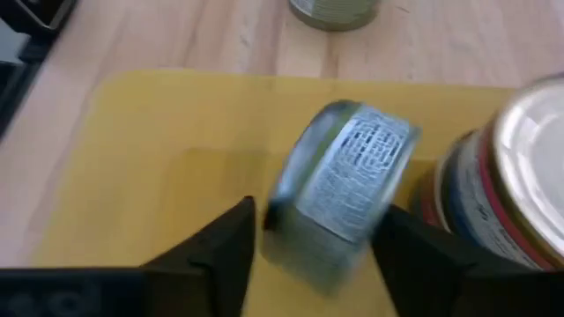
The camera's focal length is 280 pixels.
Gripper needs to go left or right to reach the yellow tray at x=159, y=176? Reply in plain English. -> Relative to my fingers, the yellow tray at x=159, y=176 is on my left.
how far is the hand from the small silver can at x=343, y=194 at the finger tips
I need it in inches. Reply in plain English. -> The Euclidean distance from the gripper fingertips to the small silver can at x=343, y=194 is 0.8 in.
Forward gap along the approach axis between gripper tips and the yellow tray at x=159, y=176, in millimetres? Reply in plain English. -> In the pointing direction, the distance still to close between the jaws and the yellow tray at x=159, y=176 is 73 mm.
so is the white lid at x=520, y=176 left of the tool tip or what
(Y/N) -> N
